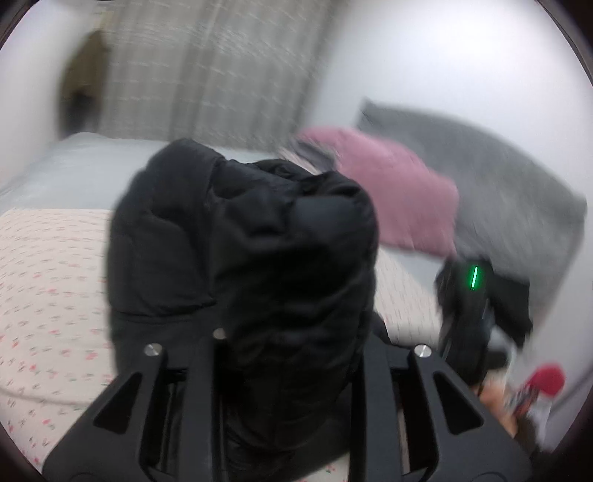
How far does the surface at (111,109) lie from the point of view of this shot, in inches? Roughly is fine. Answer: Roughly 58 in
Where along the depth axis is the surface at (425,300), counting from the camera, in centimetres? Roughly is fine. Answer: Roughly 49 cm
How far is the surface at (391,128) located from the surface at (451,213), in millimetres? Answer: Roughly 879 mm
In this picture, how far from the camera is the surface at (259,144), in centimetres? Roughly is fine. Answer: Roughly 237 cm
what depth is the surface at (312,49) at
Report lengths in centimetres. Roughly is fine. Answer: Roughly 196 cm
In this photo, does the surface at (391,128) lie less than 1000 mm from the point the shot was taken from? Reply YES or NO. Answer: NO
